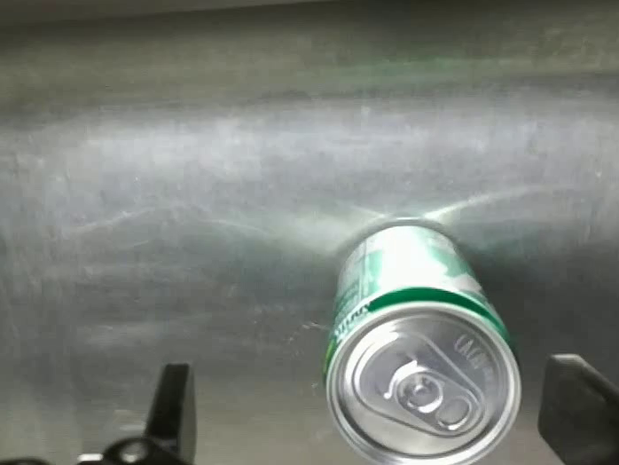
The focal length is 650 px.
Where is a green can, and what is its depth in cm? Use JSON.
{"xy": [423, 348], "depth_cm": 18.0}
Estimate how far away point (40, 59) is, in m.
0.267
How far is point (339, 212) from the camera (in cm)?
26.9
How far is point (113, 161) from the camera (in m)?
0.277
